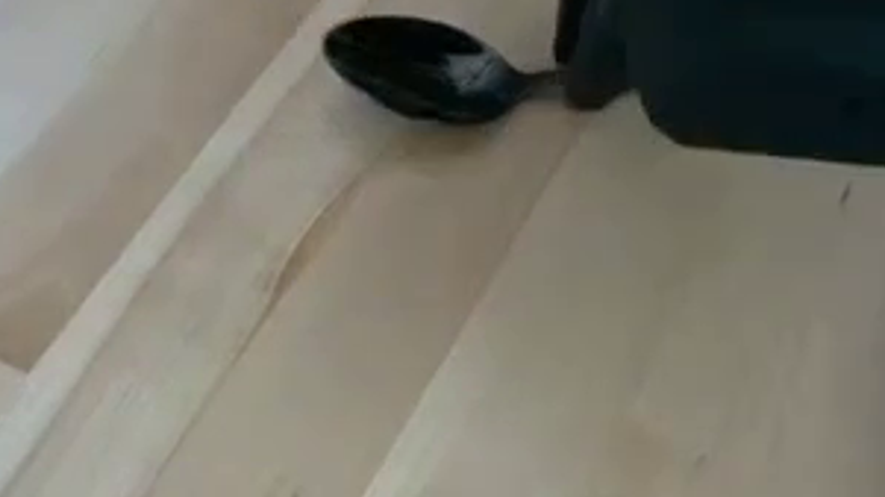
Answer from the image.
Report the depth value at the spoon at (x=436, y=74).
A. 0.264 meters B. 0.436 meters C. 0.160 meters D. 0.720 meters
A. 0.264 meters
